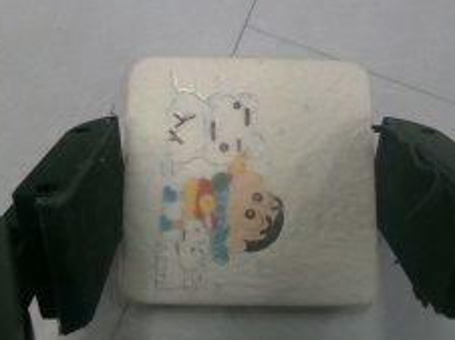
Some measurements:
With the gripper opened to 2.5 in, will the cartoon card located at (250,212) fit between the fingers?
Yes.

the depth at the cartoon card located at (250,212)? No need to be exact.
~3 in.

